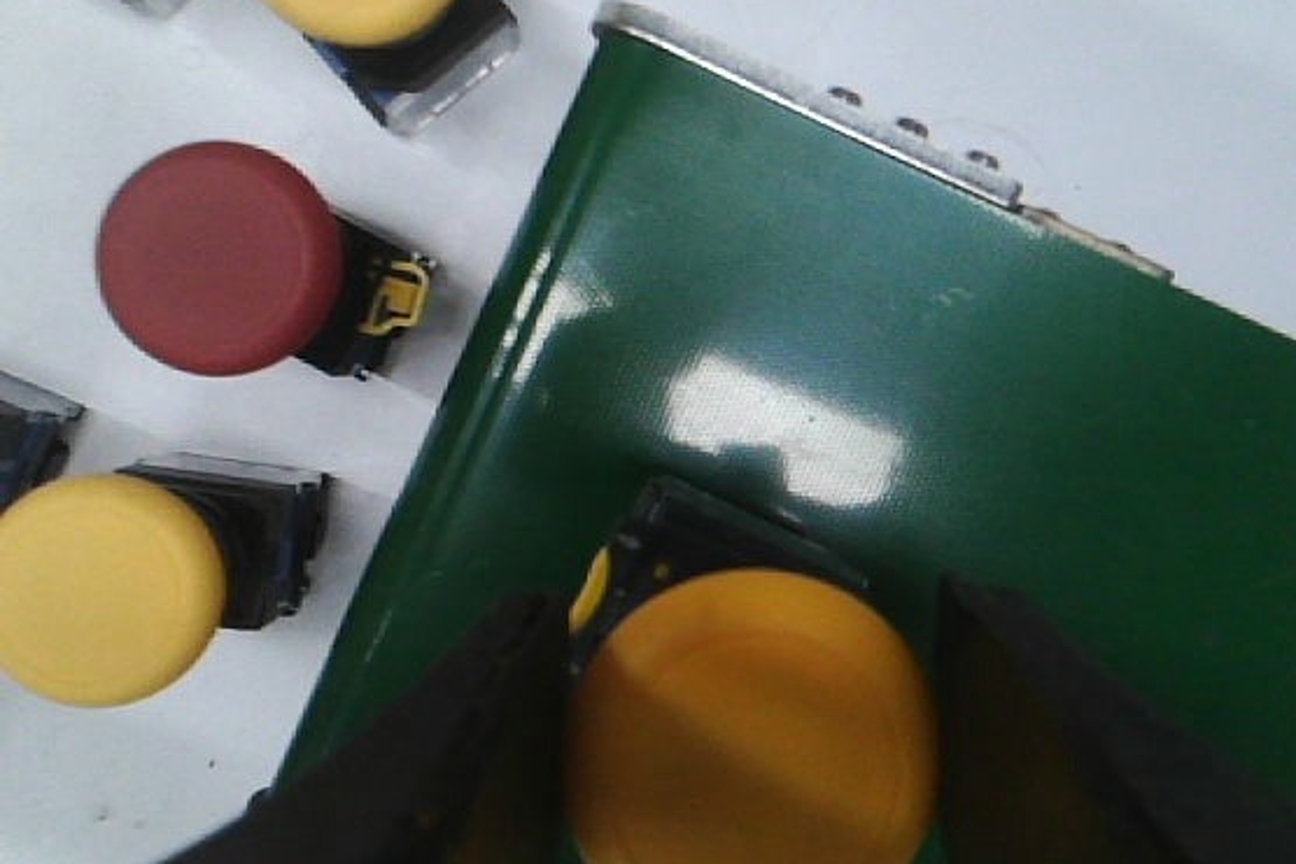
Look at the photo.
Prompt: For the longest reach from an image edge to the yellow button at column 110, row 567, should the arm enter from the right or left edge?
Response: right

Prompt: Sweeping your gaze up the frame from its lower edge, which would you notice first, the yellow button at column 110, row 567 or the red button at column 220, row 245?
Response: the yellow button

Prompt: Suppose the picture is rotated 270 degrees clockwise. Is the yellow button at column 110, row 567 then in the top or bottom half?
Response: bottom

